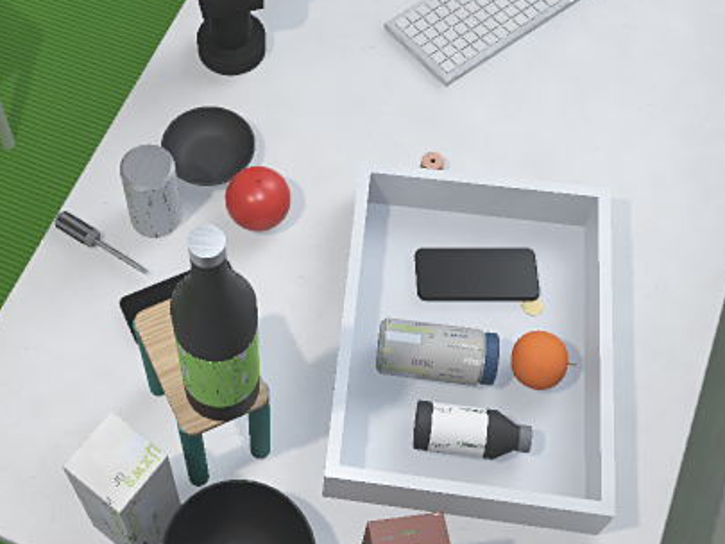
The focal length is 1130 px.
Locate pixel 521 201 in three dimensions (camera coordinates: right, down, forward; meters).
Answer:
(0.193, -0.087, 1.419)

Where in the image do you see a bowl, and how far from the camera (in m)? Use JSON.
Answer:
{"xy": [208, 145], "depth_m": 1.478}

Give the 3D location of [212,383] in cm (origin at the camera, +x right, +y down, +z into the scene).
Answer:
(-13.8, 10.3, 103.3)

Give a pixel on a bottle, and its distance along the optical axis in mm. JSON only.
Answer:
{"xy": [215, 330], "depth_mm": 946}

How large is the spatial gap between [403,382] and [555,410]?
17.5 centimetres

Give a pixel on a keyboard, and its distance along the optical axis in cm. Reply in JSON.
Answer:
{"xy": [494, 4], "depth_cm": 160.5}

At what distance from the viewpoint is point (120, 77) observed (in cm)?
241.2

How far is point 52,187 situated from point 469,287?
1179 millimetres

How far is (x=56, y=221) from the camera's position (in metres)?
1.392

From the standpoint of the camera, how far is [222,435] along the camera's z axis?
1301mm

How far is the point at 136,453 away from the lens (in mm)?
1063

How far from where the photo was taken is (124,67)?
2.426 meters

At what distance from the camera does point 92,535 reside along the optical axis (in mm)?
1236

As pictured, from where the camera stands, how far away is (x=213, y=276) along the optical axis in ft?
2.937

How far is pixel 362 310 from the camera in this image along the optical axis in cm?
138.4
